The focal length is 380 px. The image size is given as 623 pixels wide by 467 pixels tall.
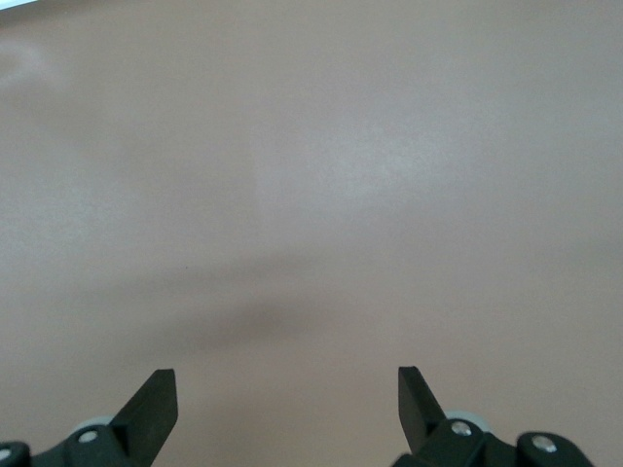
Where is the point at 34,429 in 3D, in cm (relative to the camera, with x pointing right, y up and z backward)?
(-46.7, -32.5, -62.5)

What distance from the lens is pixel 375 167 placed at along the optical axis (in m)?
0.580

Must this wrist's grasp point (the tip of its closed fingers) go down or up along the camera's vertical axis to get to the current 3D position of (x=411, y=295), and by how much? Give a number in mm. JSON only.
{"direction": "down", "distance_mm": 36}

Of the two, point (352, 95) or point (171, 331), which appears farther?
point (171, 331)

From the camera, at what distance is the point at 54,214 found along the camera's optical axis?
0.593m

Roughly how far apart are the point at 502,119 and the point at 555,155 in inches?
3.89

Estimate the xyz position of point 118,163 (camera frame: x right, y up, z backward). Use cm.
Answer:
(-30.6, 11.1, -58.6)

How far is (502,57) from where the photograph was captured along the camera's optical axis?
0.561 meters

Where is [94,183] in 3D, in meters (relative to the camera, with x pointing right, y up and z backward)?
(-0.345, 0.081, -0.589)

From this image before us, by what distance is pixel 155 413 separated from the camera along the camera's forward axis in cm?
13.0

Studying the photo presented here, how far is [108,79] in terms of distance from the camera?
0.574 m

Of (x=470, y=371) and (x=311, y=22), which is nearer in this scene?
(x=311, y=22)

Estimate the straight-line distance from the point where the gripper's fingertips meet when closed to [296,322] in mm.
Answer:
448

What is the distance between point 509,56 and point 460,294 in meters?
0.369

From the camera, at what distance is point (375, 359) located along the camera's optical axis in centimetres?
60.8

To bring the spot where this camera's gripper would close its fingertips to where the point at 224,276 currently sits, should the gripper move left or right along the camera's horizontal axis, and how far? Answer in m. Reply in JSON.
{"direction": "left", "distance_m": 0.132}

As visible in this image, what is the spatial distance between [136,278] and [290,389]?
307 mm

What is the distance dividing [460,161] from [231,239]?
1.233ft

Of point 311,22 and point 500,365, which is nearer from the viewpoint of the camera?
point 311,22

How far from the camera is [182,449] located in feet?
2.053

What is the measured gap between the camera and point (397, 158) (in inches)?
22.75

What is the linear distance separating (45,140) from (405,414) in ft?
2.206

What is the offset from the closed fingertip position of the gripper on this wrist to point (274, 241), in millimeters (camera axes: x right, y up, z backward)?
(-50, 49, -429)

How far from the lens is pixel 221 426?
62.2 cm

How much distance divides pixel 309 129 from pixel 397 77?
155 millimetres
